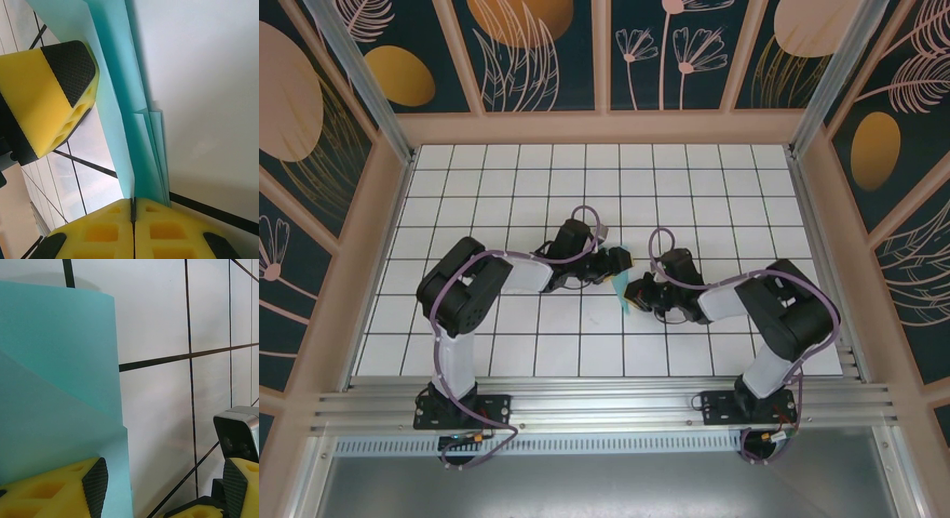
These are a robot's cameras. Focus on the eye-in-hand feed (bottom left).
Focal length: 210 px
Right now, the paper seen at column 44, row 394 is 0.06 metres from the gripper tips.
